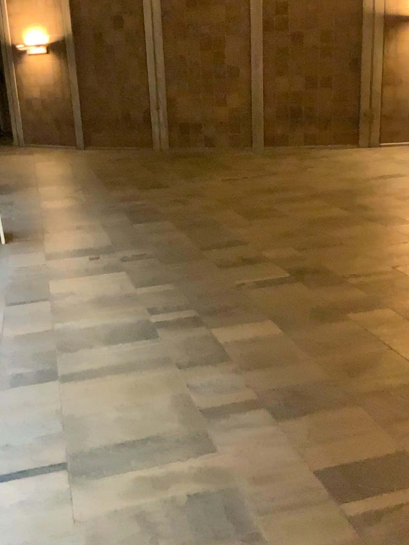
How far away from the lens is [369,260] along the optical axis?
469 centimetres

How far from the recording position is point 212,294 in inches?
165

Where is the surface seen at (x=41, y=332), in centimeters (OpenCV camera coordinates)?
(-100, 37, 372)

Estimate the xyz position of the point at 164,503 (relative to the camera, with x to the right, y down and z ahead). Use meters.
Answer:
(-0.15, 0.83, 2.24)

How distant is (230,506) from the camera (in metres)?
2.21

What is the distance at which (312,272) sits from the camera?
4.53 meters

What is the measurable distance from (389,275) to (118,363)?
2160 millimetres

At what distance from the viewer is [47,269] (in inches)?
190

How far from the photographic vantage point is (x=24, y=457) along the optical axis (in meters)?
2.53

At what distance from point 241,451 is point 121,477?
1.61ft

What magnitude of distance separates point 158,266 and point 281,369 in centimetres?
188

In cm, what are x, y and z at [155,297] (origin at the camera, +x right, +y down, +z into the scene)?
(-34, 18, 419)

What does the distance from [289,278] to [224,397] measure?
170 centimetres

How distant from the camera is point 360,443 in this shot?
2.54 meters

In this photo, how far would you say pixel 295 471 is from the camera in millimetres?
2379

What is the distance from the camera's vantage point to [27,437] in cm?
266
